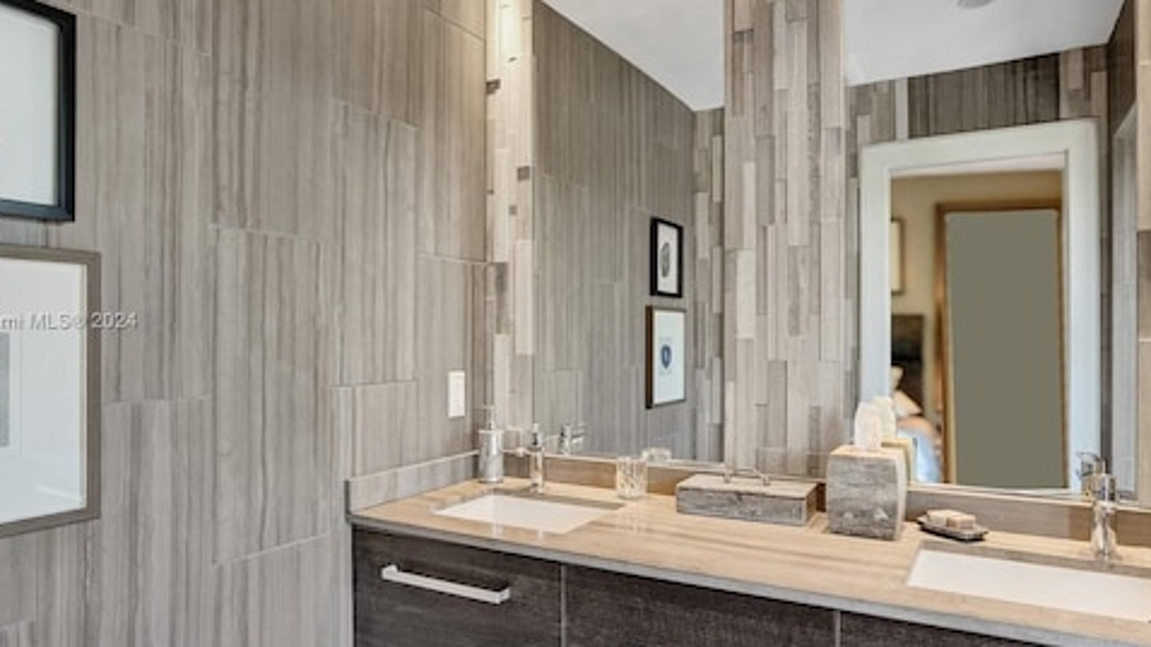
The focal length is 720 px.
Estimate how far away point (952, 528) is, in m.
1.467
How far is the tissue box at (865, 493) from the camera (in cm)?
150.5
